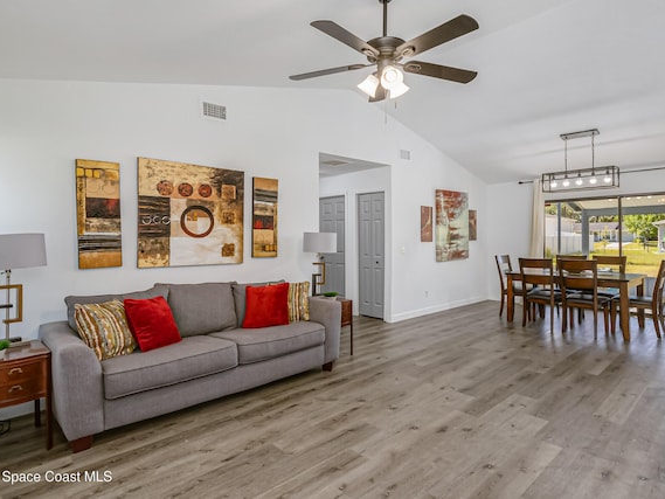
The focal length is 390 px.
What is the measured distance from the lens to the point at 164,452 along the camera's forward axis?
2.40 m

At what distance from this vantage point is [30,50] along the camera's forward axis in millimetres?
2548

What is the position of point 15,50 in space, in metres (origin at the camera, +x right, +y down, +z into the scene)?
(-2.06, -1.29, 2.51)

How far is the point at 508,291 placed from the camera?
609cm

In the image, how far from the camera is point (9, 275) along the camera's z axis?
113 inches

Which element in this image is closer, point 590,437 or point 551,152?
point 590,437

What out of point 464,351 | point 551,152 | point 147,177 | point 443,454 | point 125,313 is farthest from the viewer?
point 551,152

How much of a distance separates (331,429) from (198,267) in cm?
214

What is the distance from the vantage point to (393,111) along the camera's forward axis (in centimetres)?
577

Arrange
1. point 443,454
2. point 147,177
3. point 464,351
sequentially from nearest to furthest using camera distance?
point 443,454 → point 147,177 → point 464,351

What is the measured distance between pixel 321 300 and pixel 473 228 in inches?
196

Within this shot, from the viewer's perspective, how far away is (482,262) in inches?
320

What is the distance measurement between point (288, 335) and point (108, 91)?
265cm

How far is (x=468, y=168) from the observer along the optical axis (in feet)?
24.8

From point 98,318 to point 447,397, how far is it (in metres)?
2.74

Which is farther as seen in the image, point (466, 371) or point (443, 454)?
point (466, 371)

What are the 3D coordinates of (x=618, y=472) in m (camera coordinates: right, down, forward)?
(1.61, 1.25, 2.20)

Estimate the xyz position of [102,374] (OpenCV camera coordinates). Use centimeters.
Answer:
(-145, 79, 244)

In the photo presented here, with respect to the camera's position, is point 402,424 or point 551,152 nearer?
point 402,424

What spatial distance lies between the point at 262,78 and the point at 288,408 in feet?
10.5

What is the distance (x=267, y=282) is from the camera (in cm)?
435

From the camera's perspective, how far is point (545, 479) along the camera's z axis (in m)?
2.13

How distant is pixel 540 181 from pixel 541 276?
110 inches
